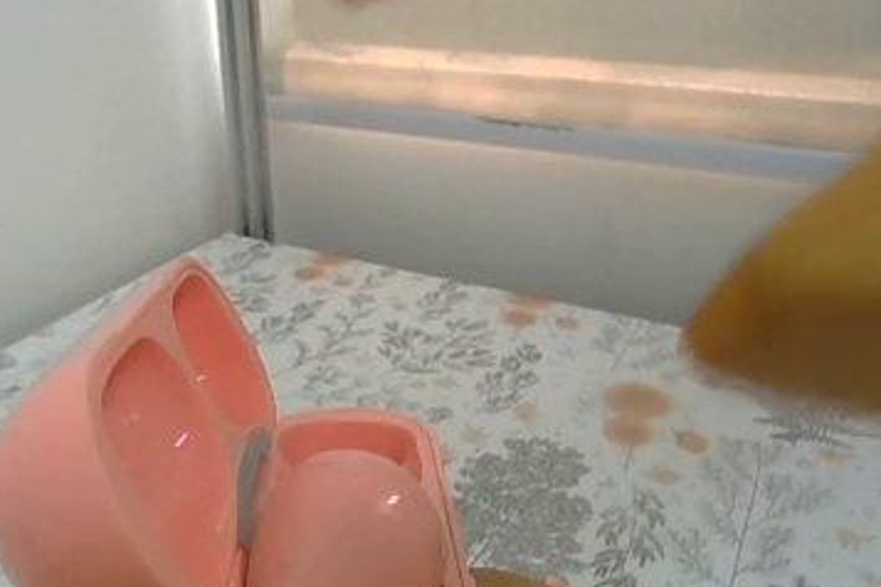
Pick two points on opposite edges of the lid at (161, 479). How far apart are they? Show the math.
True size ≈ 2.1 cm
Edge pixels: (55, 370), (240, 561)
Size in the image = √((240 − 55)² + (561 − 370)²) = 266 px
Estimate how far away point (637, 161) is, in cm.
82.3
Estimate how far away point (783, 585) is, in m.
0.482
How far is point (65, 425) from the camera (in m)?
0.067
